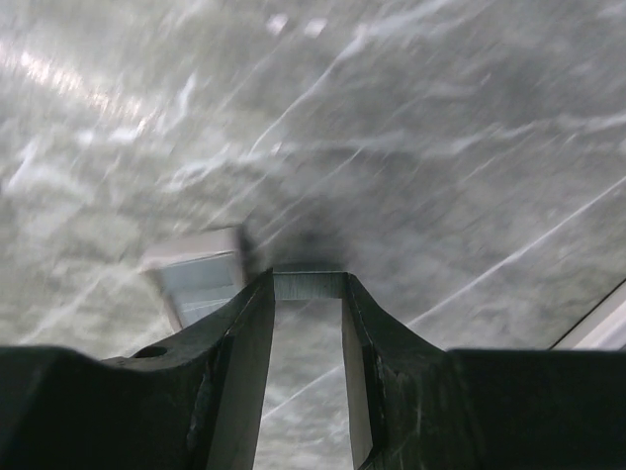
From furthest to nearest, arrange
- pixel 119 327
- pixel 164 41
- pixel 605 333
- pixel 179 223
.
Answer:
pixel 605 333, pixel 119 327, pixel 179 223, pixel 164 41

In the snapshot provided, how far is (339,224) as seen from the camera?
14.2cm

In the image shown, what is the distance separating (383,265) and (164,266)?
3.21 inches

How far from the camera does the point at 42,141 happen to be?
4.58 inches

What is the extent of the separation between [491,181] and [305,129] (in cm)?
7.1

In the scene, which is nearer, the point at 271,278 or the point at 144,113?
the point at 144,113

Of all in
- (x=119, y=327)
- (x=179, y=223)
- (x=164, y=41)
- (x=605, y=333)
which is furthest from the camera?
(x=605, y=333)

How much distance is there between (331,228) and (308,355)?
66mm

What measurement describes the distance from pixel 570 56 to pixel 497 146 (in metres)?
0.034

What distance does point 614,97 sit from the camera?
12.8 cm

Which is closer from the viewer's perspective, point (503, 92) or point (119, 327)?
point (503, 92)

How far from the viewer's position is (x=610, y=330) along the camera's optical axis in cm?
17.7

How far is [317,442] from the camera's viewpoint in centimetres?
21.1

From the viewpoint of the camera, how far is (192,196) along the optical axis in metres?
0.130

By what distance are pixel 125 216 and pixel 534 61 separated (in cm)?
14.2

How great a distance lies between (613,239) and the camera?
6.33 inches

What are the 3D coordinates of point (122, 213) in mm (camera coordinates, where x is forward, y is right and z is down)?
(131, -64, -7)

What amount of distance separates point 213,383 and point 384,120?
0.093m

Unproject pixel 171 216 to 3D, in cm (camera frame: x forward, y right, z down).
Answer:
(13.3, -4.8, -0.6)

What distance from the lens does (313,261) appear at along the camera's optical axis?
14.9 centimetres

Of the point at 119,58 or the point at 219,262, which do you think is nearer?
the point at 119,58

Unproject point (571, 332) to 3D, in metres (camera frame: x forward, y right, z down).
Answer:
(0.186, 0.126, 0.048)

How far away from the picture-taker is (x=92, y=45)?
10.5 centimetres
